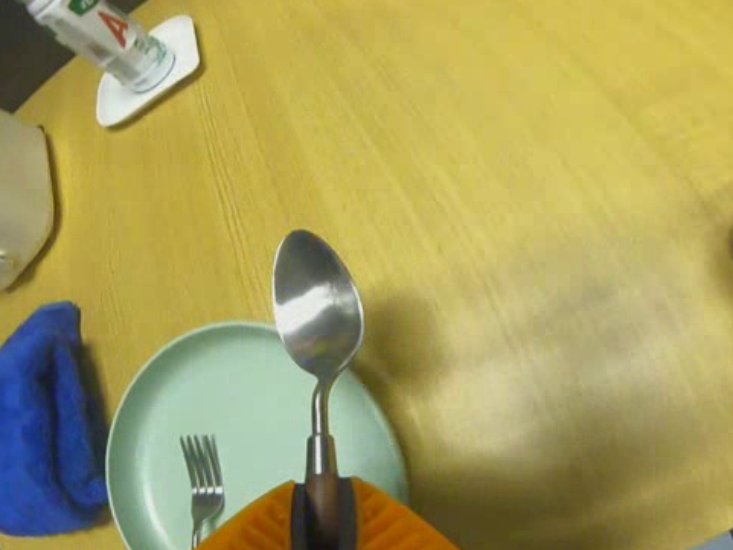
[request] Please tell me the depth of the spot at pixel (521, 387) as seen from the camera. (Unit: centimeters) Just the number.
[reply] 22.2
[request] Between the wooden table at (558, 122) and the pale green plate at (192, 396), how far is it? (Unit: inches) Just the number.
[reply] 11.5
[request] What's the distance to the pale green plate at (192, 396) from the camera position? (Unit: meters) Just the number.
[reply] 0.280
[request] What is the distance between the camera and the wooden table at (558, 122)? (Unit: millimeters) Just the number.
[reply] 273
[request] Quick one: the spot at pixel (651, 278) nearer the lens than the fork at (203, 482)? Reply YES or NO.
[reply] YES
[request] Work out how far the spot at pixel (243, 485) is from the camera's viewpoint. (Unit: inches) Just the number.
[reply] 9.9
